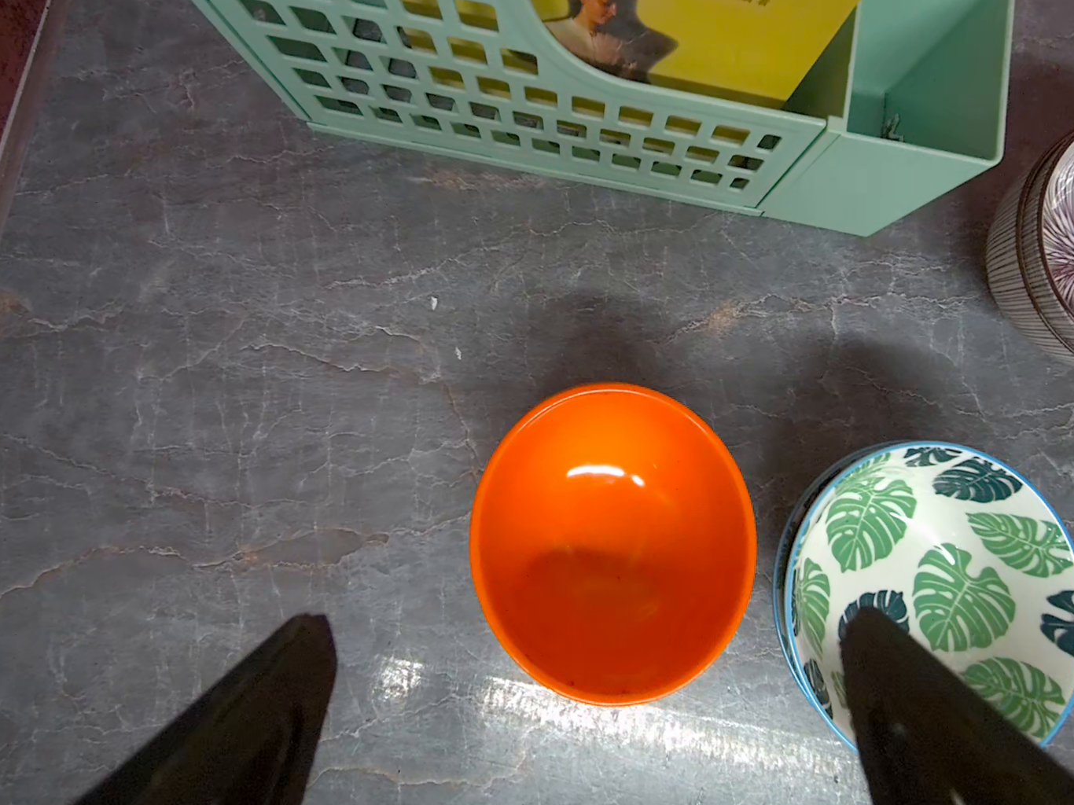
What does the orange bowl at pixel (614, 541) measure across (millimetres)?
Around 110 mm across.

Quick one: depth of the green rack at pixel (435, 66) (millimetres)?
It's 225 mm away.

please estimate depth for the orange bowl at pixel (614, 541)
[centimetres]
It's about 24.7 cm away.

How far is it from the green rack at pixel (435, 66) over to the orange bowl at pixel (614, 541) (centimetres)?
approx 21.2 cm

